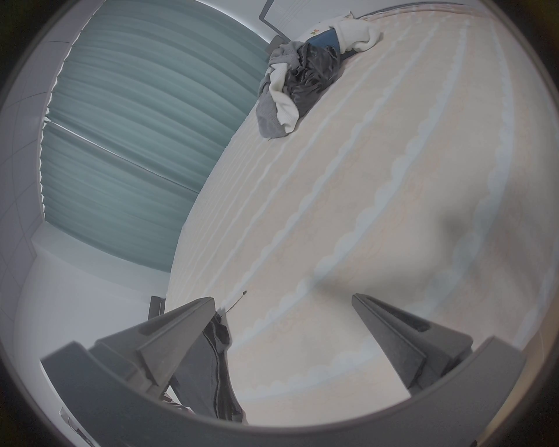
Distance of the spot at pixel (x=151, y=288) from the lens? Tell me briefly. Around 177.1 cm.
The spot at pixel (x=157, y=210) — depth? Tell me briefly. It's 154.2 cm away.
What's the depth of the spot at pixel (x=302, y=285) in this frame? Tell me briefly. Approximately 14.2 cm.
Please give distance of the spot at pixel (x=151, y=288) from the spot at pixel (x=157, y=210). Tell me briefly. Around 126.0 cm, point to point.
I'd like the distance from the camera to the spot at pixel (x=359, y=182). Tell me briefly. About 13.3 cm from the camera.
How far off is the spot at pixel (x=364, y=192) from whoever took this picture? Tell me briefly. About 12.6 cm.
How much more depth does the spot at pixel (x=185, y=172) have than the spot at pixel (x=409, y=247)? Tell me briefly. 133.3 cm, approximately.
